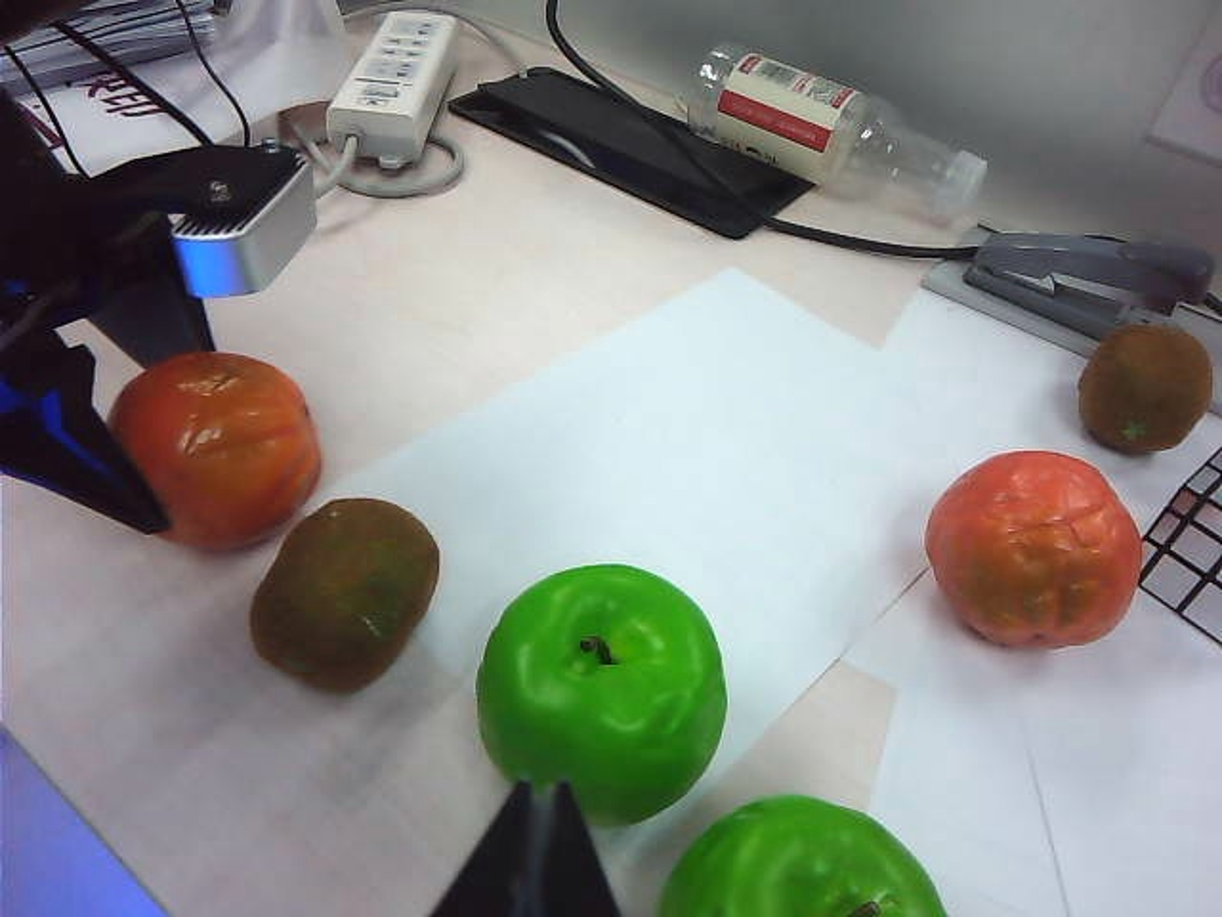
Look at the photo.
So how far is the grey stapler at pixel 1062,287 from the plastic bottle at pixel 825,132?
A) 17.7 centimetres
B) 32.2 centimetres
A) 17.7 centimetres
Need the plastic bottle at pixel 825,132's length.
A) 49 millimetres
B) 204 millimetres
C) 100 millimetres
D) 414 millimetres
B) 204 millimetres
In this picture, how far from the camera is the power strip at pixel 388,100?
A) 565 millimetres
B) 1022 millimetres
A) 565 millimetres
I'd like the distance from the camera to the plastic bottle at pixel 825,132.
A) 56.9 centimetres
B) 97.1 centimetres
A) 56.9 centimetres
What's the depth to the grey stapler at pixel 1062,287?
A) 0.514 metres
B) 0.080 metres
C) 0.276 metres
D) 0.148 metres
A) 0.514 metres
